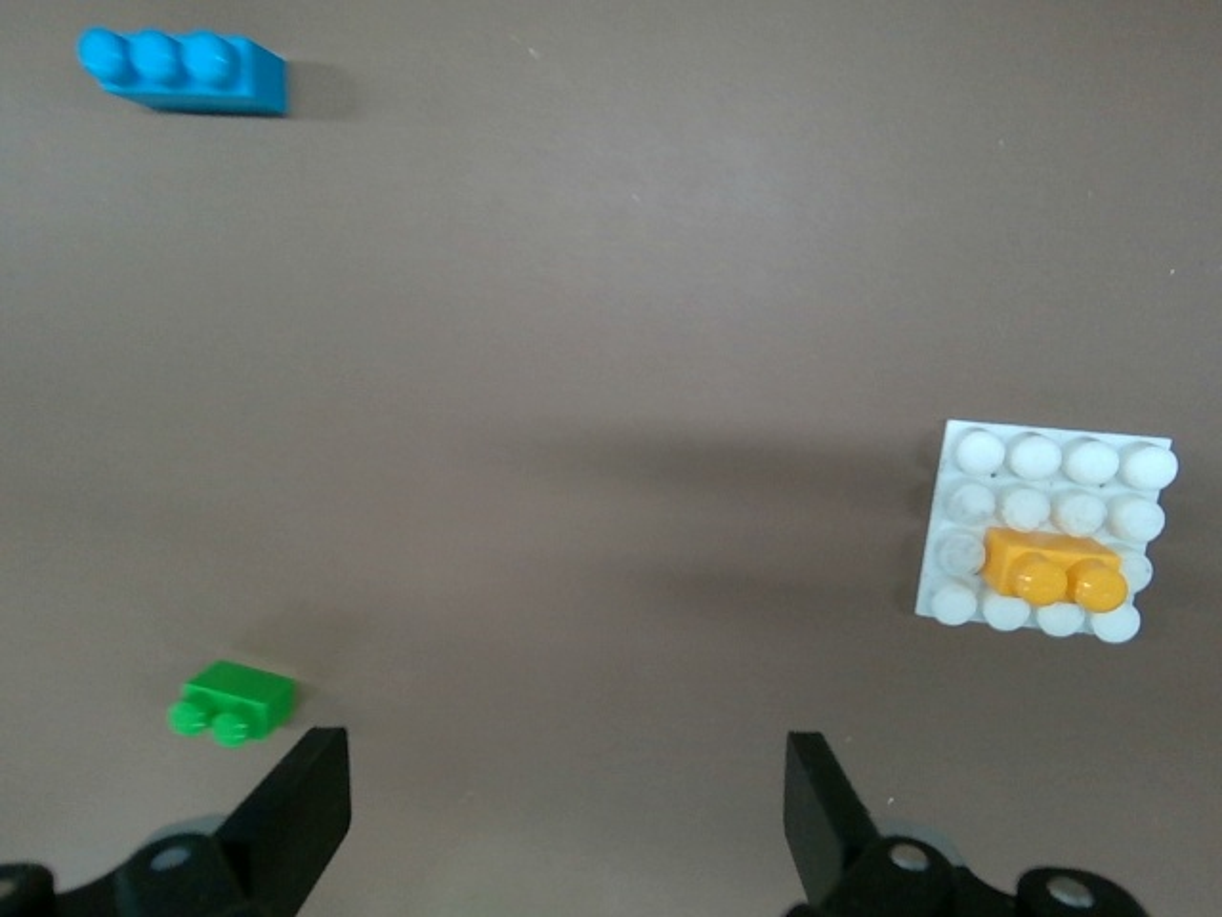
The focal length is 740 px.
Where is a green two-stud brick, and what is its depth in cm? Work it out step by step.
Pixel: (233, 703)
Edge pixels: (182, 691), (287, 720)
Span in pixels = sqrt((287 - 182)^2 + (720 - 691)^2) = 109 px
True span: about 7.4 cm
Distance = focal length * true span / span in pixels = 740 * 7.4 / 109 = 50.2 cm
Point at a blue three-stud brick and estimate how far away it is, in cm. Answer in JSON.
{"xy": [188, 69], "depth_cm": 42.0}
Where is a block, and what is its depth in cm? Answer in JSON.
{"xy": [1051, 574], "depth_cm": 40.7}
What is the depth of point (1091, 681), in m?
0.472
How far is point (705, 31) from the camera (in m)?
0.421
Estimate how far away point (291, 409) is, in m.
0.503
